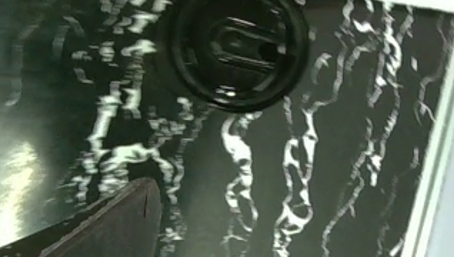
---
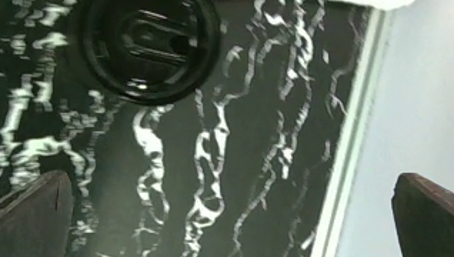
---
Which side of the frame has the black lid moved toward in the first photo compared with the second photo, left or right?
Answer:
Right.
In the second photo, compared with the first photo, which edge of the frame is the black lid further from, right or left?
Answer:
Right.
